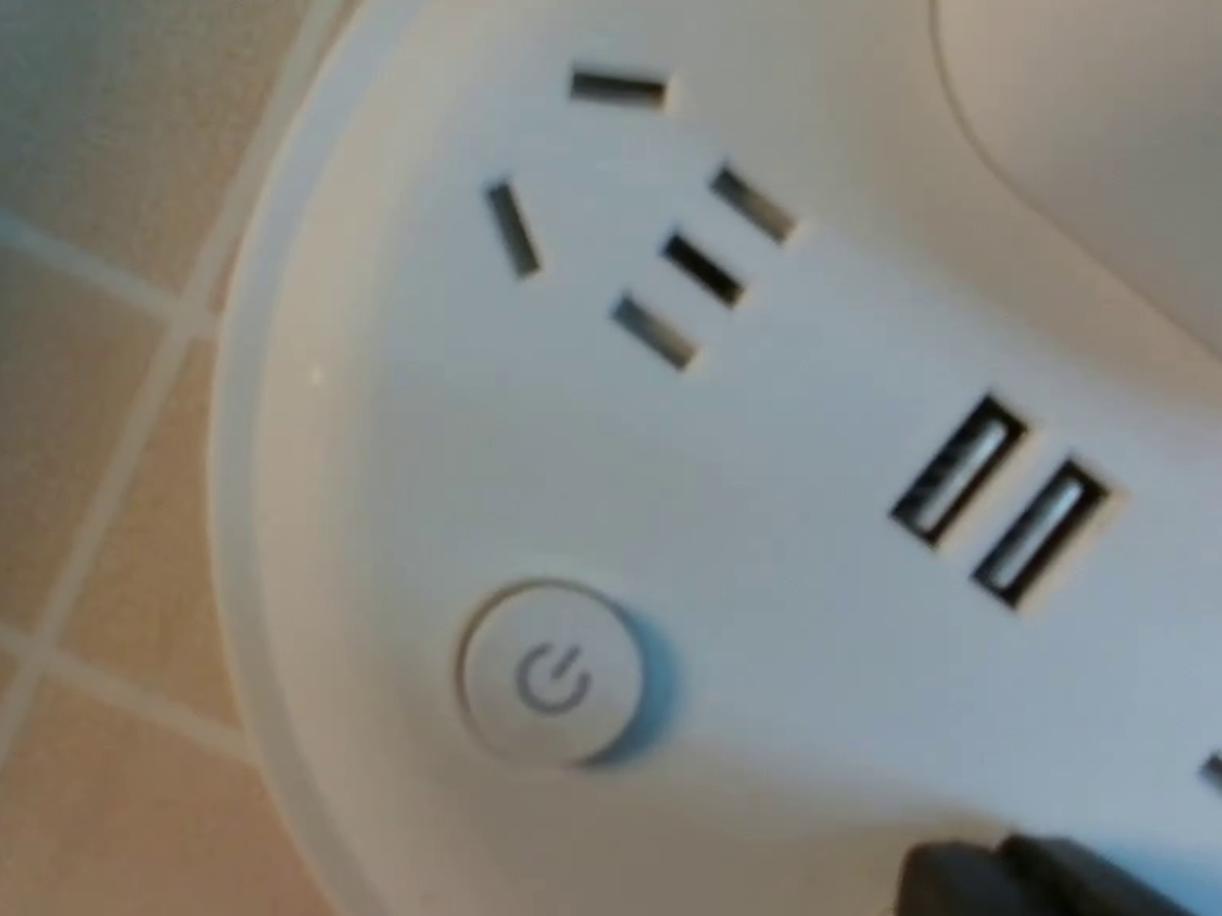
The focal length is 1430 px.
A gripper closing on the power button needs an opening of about 0.015 m.
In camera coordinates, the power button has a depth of 0.120 m.
